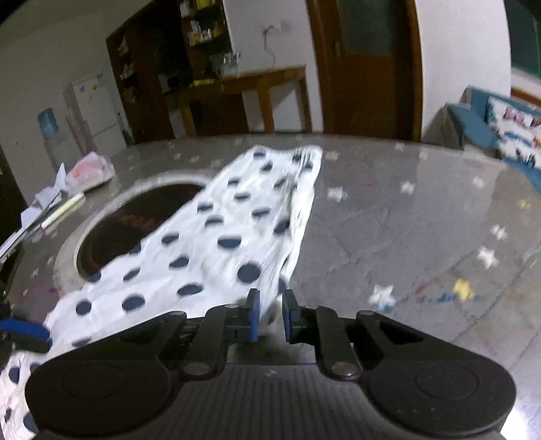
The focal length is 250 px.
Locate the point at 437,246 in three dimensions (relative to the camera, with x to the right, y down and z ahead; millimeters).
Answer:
(167, 11, 208)

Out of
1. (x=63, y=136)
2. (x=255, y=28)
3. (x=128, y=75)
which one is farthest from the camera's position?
(x=128, y=75)

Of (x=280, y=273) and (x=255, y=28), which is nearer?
(x=280, y=273)

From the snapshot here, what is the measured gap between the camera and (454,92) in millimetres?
1275

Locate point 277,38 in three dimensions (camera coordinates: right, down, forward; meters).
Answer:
(0.067, -1.708, 1.681)

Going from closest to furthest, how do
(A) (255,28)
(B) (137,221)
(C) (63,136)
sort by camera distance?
1. (B) (137,221)
2. (A) (255,28)
3. (C) (63,136)

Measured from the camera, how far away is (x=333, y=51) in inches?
66.54

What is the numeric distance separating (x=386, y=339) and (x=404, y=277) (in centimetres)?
14.9

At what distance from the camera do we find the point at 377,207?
27.3 cm

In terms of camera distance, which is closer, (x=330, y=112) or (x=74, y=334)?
(x=74, y=334)

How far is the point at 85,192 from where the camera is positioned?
0.53 m

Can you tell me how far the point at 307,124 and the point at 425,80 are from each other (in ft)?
3.74

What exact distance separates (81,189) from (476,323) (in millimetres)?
735

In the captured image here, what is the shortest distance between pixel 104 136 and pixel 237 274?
3577mm

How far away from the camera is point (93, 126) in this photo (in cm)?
246.8

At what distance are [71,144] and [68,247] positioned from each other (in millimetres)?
3456

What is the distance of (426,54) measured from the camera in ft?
3.98

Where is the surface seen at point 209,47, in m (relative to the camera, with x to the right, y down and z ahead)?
(-0.650, -2.047, 2.107)

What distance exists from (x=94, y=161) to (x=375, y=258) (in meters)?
0.62

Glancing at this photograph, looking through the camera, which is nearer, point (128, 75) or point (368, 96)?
point (368, 96)

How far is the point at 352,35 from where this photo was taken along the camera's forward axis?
1.56 meters

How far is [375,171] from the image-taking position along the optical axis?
1.115ft

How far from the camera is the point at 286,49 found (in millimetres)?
1726
